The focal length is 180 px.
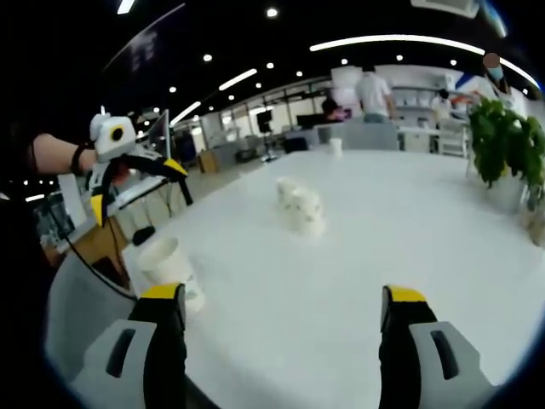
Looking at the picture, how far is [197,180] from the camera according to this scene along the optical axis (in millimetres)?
4750

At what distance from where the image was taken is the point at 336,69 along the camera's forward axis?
377.4cm

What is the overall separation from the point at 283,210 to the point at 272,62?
14.749 feet

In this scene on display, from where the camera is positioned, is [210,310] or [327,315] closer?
[327,315]

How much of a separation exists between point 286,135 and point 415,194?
469.0 cm

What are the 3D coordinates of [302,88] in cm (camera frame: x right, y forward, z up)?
(63.7, 465.4, 365.8)

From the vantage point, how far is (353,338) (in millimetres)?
149

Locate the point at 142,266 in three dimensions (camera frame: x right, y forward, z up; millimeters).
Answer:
(-191, 184, -80)

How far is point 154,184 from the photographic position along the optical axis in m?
0.527

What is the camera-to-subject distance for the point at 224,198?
25.63 inches

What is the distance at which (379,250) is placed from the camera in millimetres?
266

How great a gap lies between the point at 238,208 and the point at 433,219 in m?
0.528

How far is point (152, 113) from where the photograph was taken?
378.4 cm

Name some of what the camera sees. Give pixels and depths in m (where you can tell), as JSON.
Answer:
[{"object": "grey chair", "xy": [81, 316]}, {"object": "potted plant", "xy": [502, 149]}, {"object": "lone cup", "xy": [335, 145], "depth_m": 0.936}]

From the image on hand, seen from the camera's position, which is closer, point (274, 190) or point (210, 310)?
point (210, 310)

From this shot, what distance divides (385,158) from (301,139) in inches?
147.23

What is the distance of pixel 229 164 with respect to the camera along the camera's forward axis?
5.084 meters

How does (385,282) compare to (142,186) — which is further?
(142,186)
